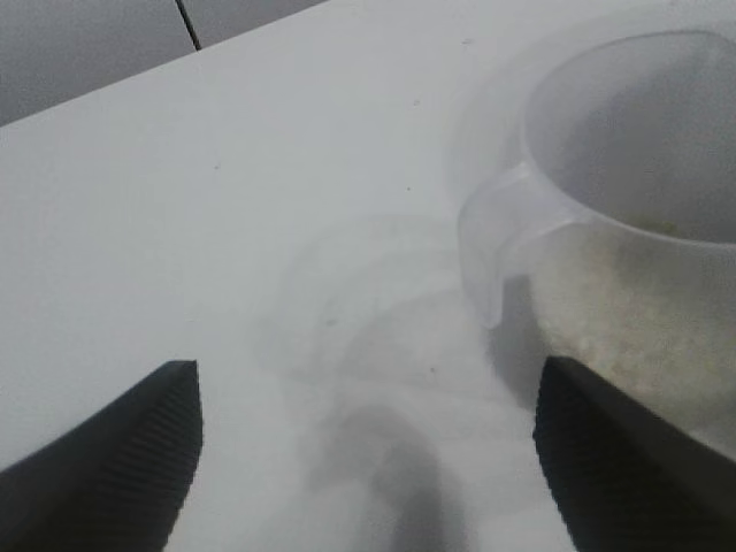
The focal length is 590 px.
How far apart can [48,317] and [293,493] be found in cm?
12.9

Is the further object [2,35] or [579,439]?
[2,35]

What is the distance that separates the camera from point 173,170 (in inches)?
11.15

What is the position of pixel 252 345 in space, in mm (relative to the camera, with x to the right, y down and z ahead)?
(-43, 29, 207)

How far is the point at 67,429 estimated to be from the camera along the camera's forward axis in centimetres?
19.7

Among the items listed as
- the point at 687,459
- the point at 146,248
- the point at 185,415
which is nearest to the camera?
the point at 687,459

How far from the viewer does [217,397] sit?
19.5 centimetres

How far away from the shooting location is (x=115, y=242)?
25.6cm

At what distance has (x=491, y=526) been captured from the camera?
15.5 centimetres

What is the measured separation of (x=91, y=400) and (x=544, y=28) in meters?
0.273

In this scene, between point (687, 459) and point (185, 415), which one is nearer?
point (687, 459)

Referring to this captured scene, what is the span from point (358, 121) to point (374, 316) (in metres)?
0.117

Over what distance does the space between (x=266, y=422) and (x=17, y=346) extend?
0.109 meters

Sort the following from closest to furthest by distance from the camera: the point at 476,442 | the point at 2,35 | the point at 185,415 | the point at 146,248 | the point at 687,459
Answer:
the point at 687,459, the point at 185,415, the point at 476,442, the point at 146,248, the point at 2,35

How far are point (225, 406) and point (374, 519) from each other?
62mm

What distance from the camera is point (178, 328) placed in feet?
0.715

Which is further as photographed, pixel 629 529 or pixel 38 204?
pixel 38 204

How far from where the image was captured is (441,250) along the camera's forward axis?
221 millimetres

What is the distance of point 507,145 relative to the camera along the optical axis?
253 millimetres

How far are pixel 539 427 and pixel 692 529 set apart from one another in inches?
2.10

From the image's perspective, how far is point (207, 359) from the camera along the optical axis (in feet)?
0.676

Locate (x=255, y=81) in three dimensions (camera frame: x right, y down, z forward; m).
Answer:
(-0.065, -0.098, 0.325)

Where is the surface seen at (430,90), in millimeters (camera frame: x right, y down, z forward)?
(27, -84, 292)
